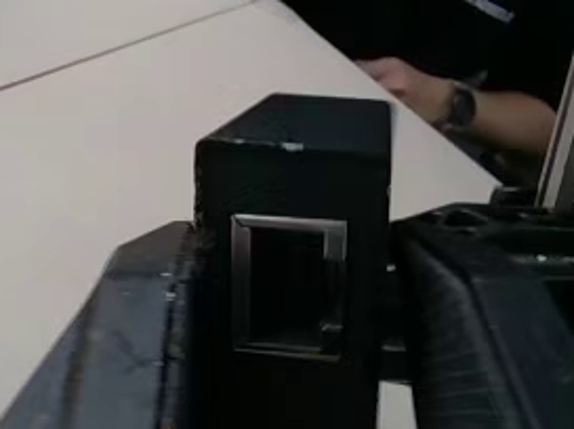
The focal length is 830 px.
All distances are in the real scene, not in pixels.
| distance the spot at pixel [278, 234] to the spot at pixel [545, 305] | 29 millimetres |
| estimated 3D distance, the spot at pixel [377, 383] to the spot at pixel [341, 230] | 17 millimetres |
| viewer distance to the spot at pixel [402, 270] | 97 millimetres |
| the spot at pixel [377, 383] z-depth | 92 millimetres |
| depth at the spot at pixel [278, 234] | 91 millimetres |
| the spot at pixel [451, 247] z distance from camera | 92 millimetres |
